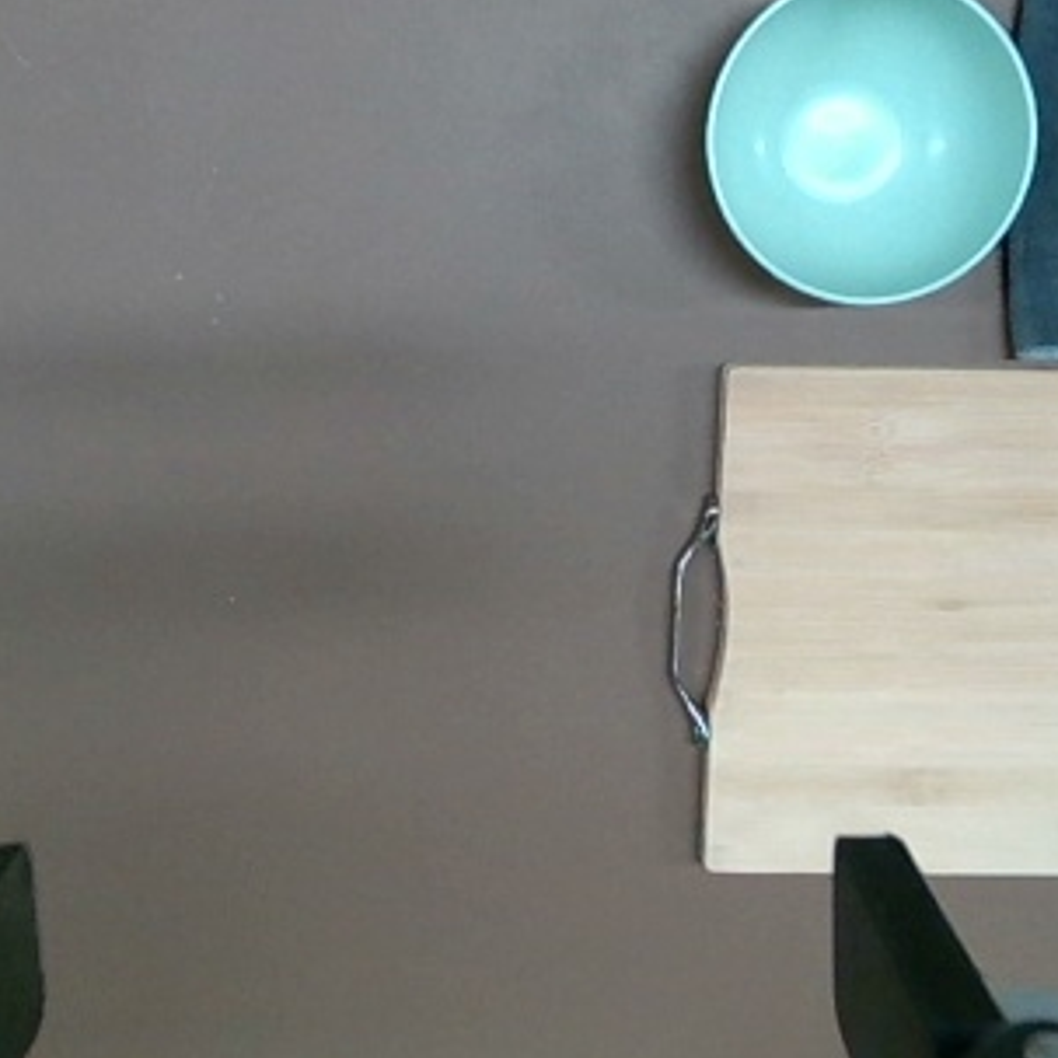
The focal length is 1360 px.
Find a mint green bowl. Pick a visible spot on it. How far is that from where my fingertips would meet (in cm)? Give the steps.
Where the fingertips would meet: at (438, 860), depth ≈ 16.4 cm
Mint green bowl: at (874, 127), depth ≈ 57.8 cm
Ahead = object depth - fingertip depth = 57.8 - 16.4 = 41.4 cm
Right of the fingertips ≈ 15.9 cm
Down from the fingertips ≈ -16.3 cm
Straight-line distance = √(ahead² + right² + down²) = √(41.4² + 15.9² + (-16.3)²) = 47.2 cm
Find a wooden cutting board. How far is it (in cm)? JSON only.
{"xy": [982, 640], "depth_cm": 61.2}
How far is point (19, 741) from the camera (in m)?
0.618
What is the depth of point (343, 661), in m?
0.616
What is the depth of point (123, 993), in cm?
63.6
